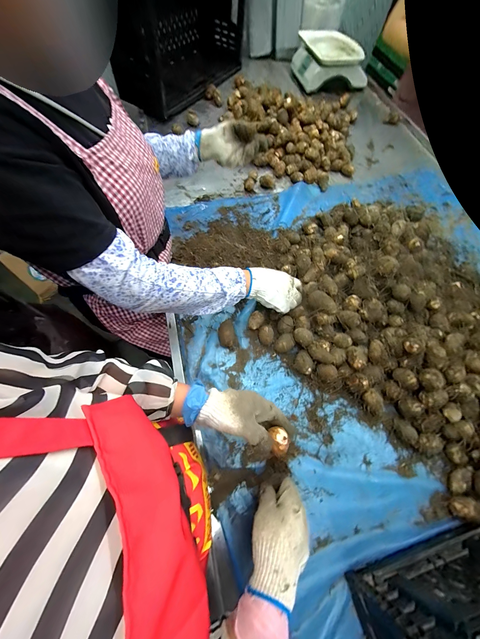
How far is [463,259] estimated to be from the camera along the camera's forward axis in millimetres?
695

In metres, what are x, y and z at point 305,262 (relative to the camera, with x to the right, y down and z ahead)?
(0.163, -0.142, 0.595)

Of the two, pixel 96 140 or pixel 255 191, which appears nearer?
pixel 96 140

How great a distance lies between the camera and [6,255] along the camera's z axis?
844 mm

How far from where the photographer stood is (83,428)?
0.209m

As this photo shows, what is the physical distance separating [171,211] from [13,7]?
435mm

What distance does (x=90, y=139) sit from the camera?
1.111ft

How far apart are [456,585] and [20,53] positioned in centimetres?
127.5

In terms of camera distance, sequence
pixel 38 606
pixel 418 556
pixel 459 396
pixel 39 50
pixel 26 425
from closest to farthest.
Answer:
pixel 38 606
pixel 26 425
pixel 418 556
pixel 459 396
pixel 39 50

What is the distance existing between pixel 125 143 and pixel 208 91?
923 mm

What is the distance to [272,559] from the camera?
28.9 cm

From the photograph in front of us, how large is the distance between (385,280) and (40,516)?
0.665 m

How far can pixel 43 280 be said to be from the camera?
0.865 m

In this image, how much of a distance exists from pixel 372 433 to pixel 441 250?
576mm

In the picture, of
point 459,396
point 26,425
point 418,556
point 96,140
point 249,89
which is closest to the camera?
point 26,425

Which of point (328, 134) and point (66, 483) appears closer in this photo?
point (66, 483)

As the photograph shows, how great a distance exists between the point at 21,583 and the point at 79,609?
4.3 cm

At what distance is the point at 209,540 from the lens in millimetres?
336

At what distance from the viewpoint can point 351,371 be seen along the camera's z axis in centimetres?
51.0

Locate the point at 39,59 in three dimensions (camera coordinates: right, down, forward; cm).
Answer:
(-46.8, -60.8, 55.5)

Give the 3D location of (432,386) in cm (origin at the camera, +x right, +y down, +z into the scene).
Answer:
(36.0, 12.5, 44.4)

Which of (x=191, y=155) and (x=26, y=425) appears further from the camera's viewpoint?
(x=191, y=155)

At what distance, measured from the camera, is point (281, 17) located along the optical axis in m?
1.074
